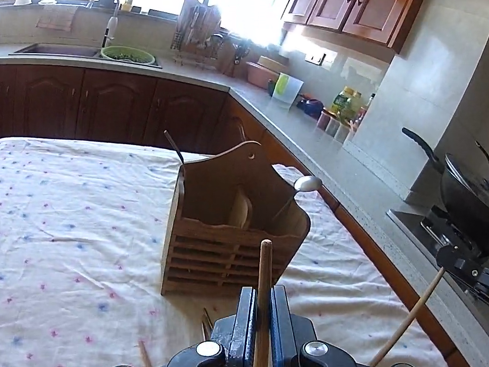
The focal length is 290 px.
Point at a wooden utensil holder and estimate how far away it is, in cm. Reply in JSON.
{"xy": [209, 257], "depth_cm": 30.2}
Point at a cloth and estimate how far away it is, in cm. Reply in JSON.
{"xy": [38, 292], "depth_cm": 24.1}
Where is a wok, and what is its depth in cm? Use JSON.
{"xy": [471, 207], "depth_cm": 54.7}
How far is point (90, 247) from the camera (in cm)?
32.6
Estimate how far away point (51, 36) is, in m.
1.07
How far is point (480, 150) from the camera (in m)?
0.74
